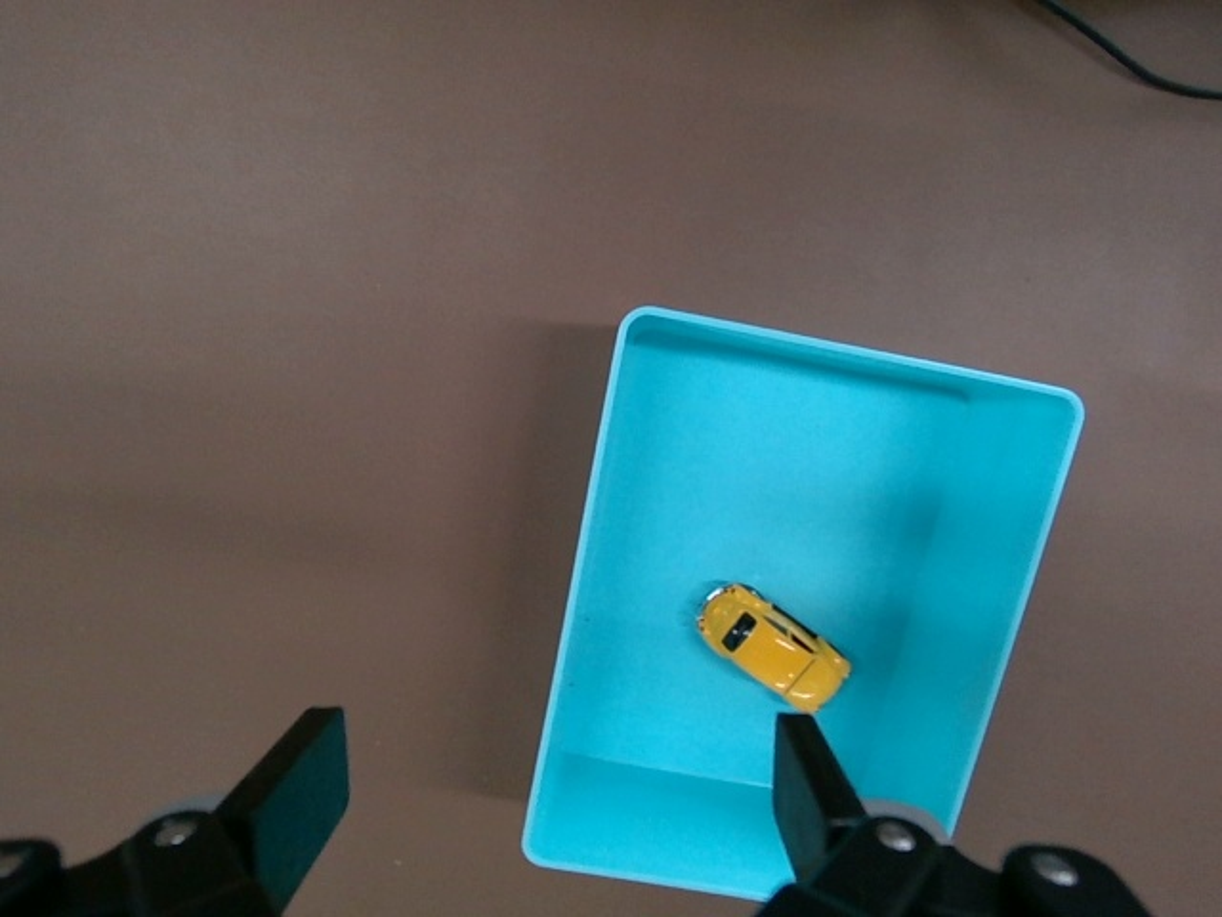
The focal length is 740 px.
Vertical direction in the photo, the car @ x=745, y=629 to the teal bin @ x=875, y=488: up.
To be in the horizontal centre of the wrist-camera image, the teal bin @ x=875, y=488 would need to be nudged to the left.
